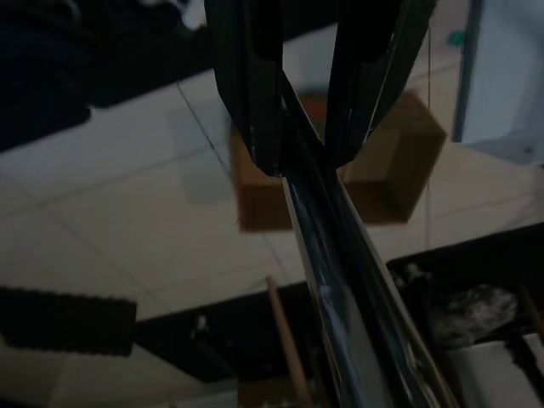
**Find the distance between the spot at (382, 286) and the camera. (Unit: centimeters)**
7.8

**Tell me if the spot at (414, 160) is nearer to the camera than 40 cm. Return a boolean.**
false

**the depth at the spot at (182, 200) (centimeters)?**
90.6

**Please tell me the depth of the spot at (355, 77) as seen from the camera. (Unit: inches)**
2.7

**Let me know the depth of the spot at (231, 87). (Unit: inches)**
2.8

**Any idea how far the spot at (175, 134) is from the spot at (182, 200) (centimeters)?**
19.8

